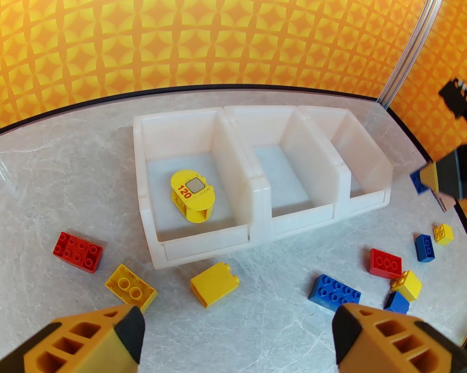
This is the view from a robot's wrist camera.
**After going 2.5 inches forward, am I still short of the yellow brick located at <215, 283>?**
Yes.

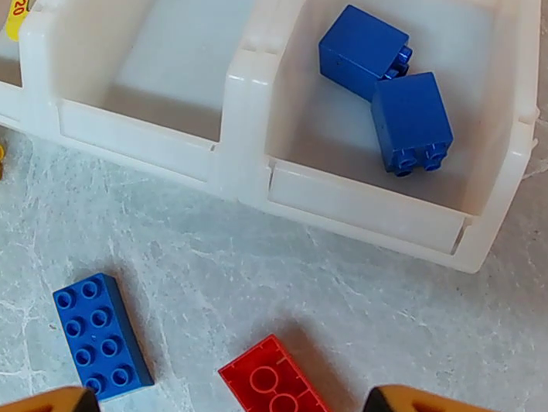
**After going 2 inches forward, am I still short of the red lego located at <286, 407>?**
Yes.

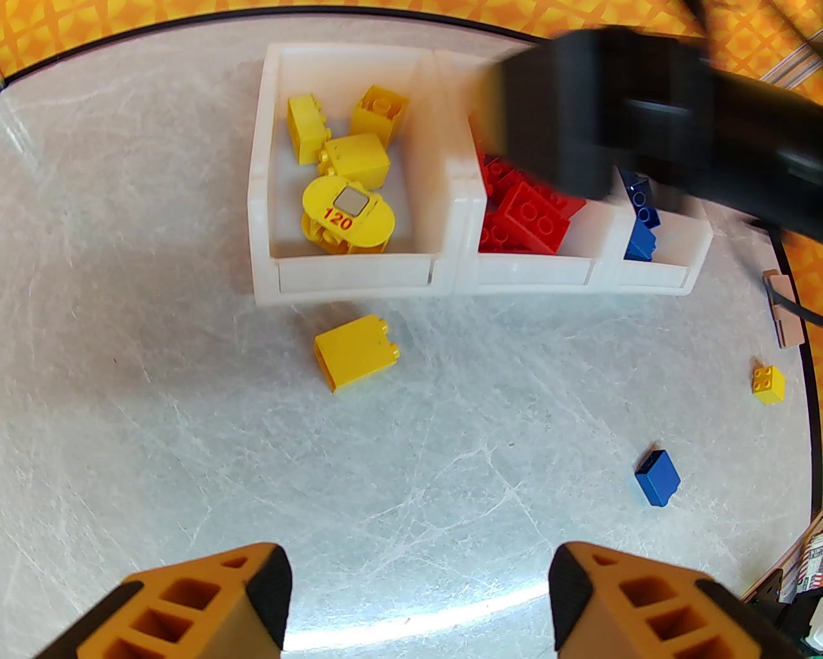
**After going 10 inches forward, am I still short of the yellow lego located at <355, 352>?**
No.

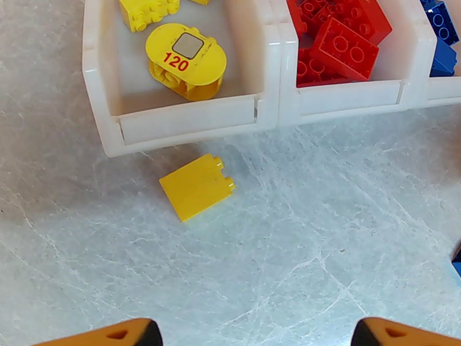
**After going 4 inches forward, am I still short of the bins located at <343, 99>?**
Yes.

